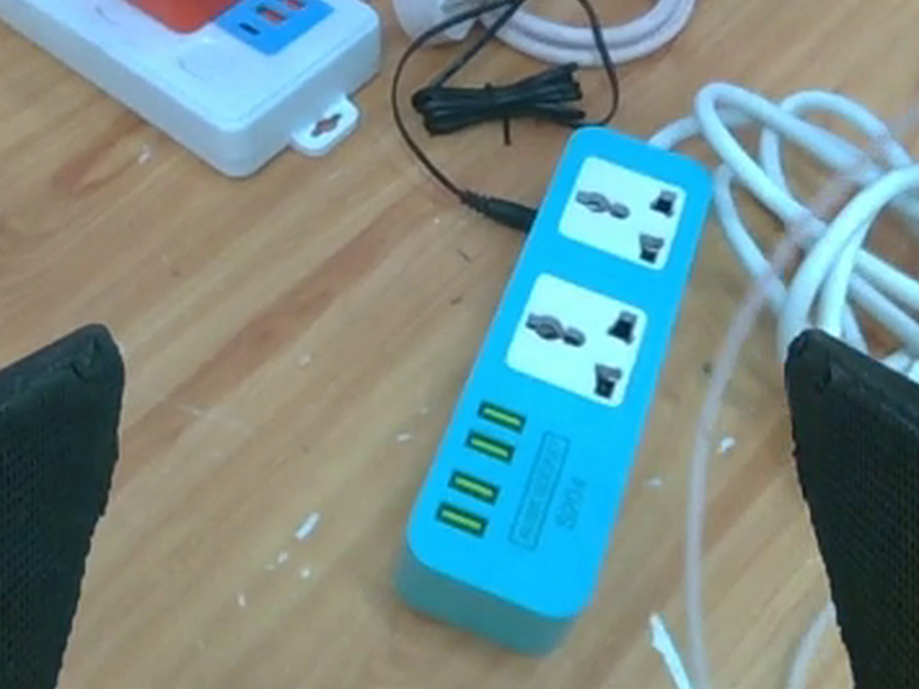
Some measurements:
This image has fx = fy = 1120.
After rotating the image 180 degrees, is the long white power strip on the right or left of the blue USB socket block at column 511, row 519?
Right.
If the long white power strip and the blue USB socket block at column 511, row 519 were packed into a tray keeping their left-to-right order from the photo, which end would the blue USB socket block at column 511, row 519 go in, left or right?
Right.
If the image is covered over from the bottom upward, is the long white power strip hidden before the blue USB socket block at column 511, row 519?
No.
